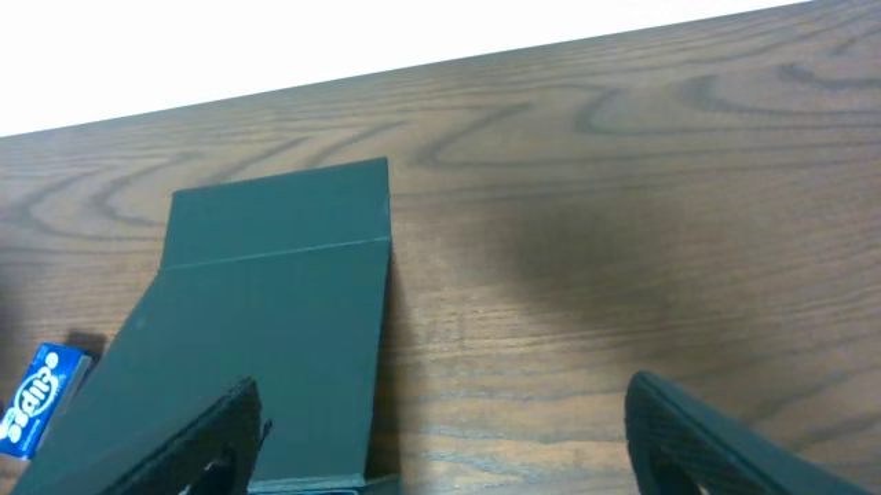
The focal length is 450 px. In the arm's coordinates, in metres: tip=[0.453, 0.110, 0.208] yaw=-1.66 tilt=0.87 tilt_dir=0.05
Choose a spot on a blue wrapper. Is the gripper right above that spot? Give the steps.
Blue wrapper: at (59, 365)
Spot straight below the gripper: (493, 438)
Offset right in the image ~ -0.319 m
Offset up in the image ~ 0.048 m
Image right, in the arm's axes = (cos(yaw), sin(yaw)) = (cos(-1.66), sin(-1.66)) = (-0.089, -0.996)
Image up, in the arm's axes = (-sin(yaw), cos(yaw)) = (0.996, -0.089)
Move = offset right * image right + offset up * image up = -0.319 * (-0.089, -0.996) + 0.048 * (0.996, -0.089) = (0.076, 0.313) m
New position = tip + move = (0.453, 0.110) + (0.076, 0.313) = (0.529, 0.423) m
Length of the move = sqrt(0.076**2 + 0.313**2) = 0.322 m
Lined up (within 0.02 m)? 0.322 >= 0.02, so no
